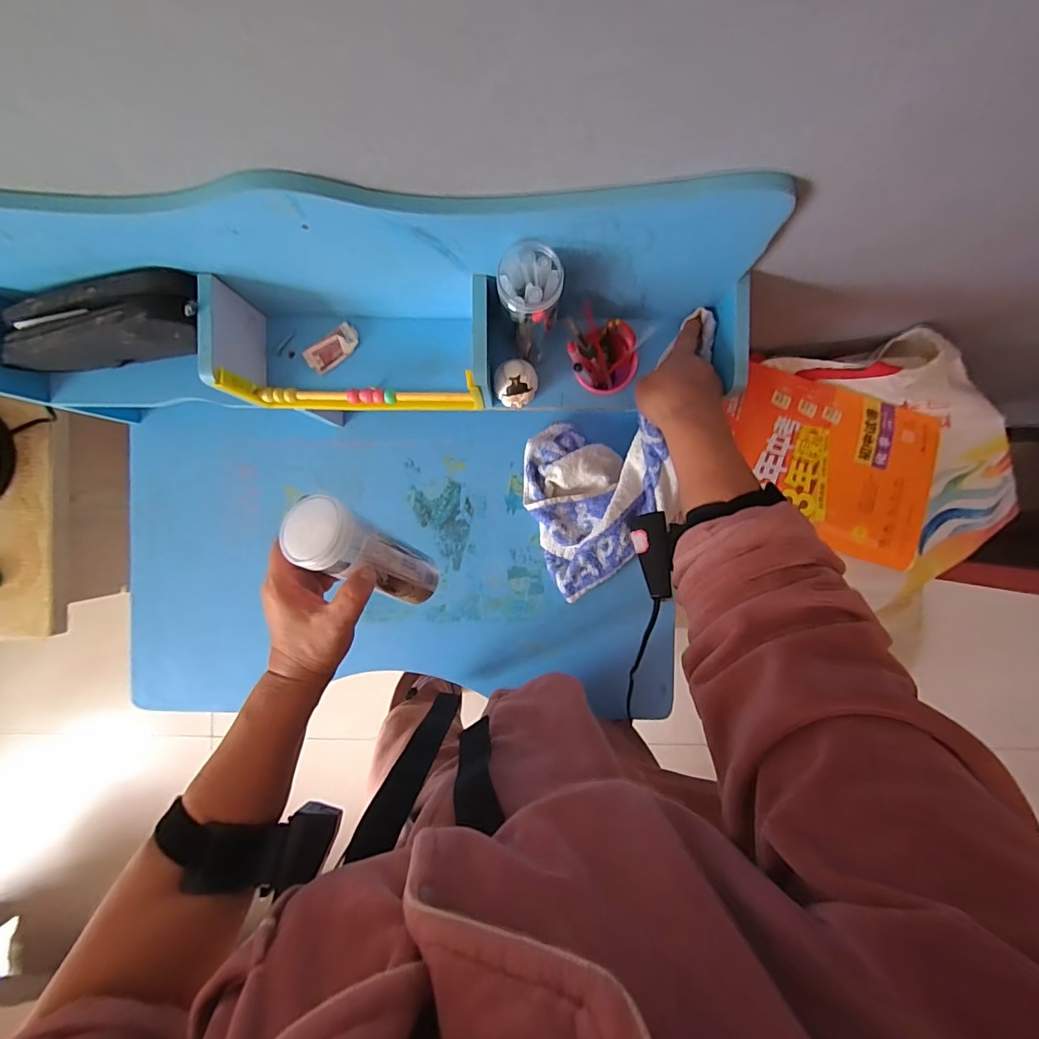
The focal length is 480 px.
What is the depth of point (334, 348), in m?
0.508
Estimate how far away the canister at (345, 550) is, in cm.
40.7
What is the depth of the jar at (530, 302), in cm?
43.0
